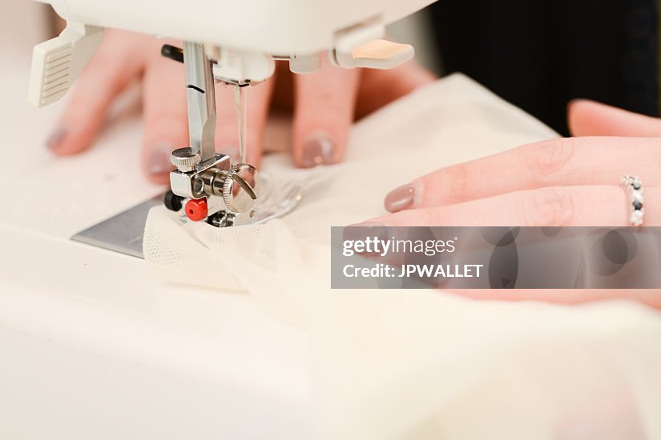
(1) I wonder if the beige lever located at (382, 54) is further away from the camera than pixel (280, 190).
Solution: Nope.
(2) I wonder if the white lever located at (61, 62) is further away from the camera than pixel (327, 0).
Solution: Yep.
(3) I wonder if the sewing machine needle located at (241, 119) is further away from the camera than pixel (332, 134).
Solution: Nope.
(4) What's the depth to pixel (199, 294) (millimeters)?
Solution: About 407 mm.
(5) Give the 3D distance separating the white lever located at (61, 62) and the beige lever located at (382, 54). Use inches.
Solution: About 4.1 in.
